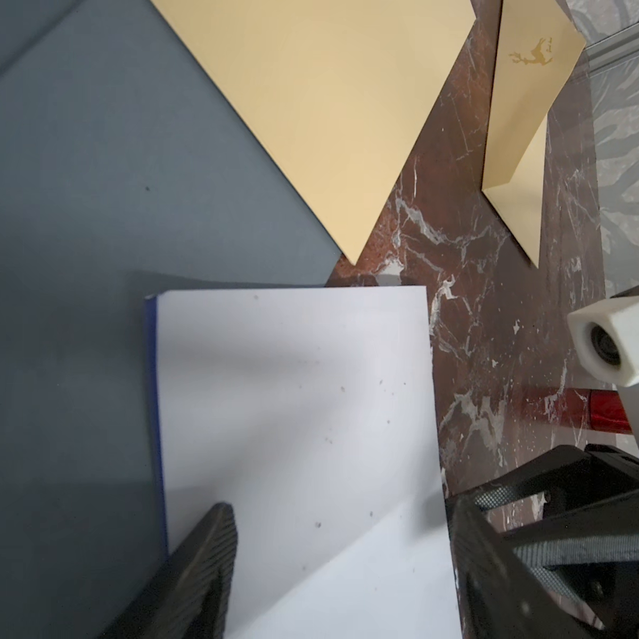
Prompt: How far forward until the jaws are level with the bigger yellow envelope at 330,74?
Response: 9.9 cm

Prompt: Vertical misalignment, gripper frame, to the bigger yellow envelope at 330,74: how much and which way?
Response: up by 10.4 cm

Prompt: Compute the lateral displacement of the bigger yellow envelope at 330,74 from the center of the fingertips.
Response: left by 0.5 cm

